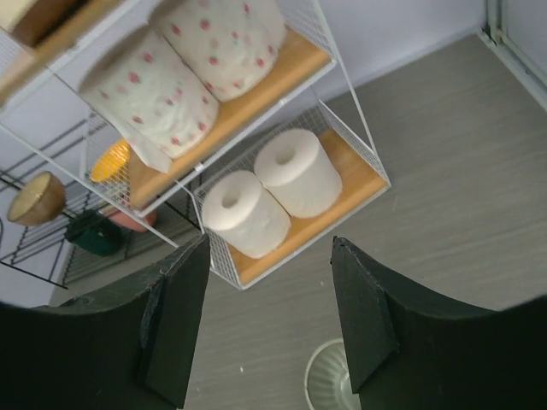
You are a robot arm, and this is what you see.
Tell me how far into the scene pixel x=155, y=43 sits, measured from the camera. I'd estimate 33.5 cm.
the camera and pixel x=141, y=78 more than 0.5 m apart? Nope
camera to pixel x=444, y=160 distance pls That's 51.0 cm.
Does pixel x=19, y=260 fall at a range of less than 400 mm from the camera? Nope
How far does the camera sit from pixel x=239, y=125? Estimated at 37.5 cm.
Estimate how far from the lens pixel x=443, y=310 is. Estimated at 6.8 cm.
